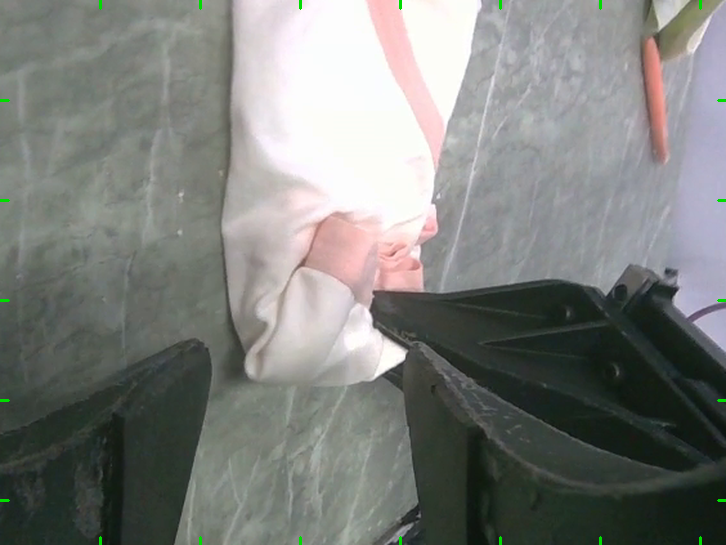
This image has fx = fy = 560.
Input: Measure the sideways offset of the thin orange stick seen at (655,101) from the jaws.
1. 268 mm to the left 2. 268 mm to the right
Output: 2
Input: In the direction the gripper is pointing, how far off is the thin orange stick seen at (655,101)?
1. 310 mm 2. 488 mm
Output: 1
